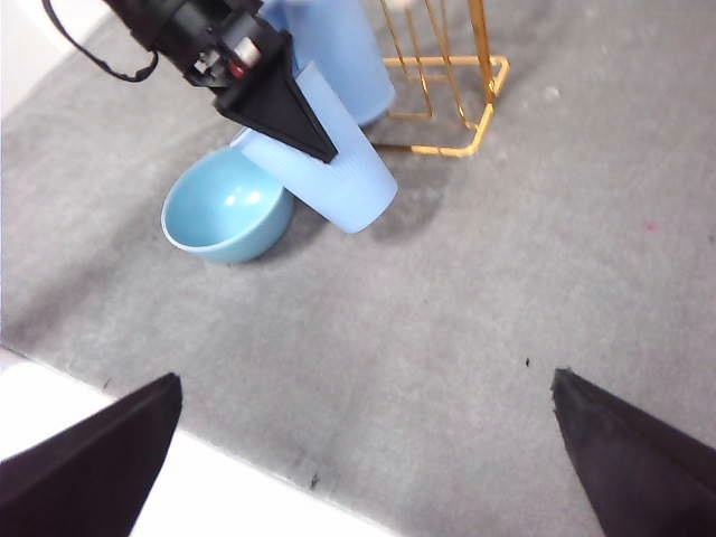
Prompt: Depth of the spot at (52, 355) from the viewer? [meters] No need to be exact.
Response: roughly 0.48 meters

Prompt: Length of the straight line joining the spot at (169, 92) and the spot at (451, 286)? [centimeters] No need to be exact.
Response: roughly 51 centimeters

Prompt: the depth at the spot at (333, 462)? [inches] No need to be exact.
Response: roughly 13 inches

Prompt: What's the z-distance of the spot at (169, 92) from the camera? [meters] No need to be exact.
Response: roughly 0.68 meters

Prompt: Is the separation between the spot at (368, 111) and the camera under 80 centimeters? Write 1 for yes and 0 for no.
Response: 1

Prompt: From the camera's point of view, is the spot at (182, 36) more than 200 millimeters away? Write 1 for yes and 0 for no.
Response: 1

